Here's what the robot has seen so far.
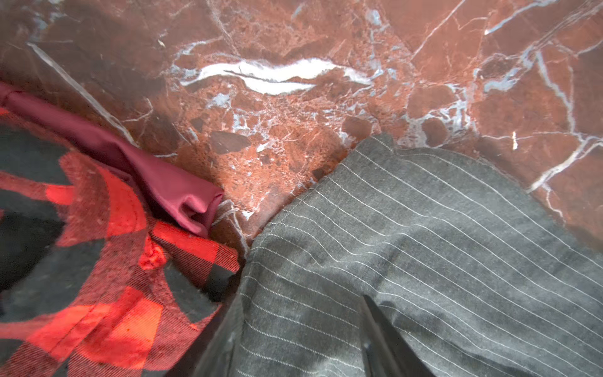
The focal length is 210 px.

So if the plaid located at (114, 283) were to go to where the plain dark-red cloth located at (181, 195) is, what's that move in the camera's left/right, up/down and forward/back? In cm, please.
right 3 cm, up 4 cm, forward 2 cm

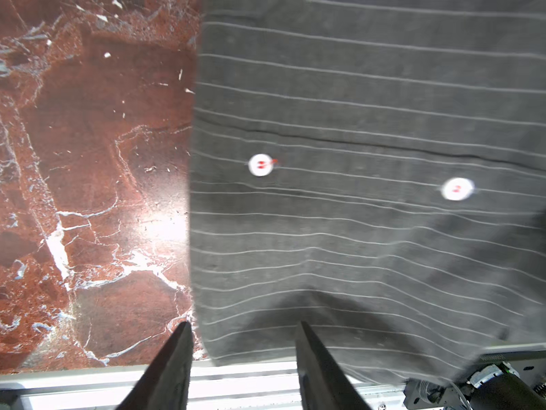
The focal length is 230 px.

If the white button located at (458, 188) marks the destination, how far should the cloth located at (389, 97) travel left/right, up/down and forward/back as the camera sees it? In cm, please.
right 5 cm, down 4 cm, forward 1 cm

